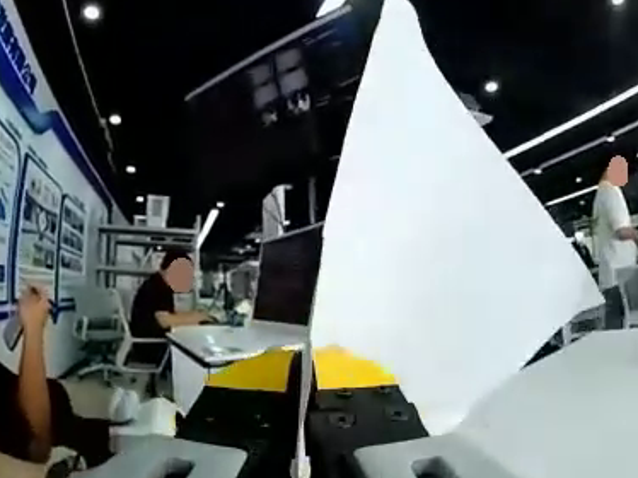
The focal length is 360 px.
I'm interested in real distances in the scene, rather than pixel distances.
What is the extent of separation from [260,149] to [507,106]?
11.963ft

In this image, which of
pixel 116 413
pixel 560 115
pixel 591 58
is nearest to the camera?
pixel 116 413

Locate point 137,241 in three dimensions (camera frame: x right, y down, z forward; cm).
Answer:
(-266.9, 10.3, 484.5)

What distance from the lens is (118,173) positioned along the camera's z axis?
4765 millimetres

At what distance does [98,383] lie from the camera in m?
2.817

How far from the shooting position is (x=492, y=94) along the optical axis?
3.244 meters

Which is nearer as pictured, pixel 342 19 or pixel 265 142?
pixel 342 19

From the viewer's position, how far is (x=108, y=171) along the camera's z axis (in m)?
4.478

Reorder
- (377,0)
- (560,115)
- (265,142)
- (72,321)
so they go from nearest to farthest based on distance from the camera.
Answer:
1. (265,142)
2. (377,0)
3. (72,321)
4. (560,115)

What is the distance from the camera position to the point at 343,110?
2.358ft

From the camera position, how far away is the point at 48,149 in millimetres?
2278

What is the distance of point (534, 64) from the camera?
2.681m

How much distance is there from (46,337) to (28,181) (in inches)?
52.48

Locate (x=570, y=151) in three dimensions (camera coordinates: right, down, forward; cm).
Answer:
(388.5, -118.0, 441.0)

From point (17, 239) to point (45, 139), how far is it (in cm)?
88.5

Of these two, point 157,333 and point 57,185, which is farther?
point 57,185

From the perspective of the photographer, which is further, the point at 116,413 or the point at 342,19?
the point at 342,19

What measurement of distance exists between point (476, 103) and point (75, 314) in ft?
15.390

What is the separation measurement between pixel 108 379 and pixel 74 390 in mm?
441

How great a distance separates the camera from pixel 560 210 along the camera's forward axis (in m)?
5.592

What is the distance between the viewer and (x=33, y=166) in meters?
2.003

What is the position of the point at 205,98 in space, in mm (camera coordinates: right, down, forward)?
(-321, -393, 925)

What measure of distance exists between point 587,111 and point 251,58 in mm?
4119
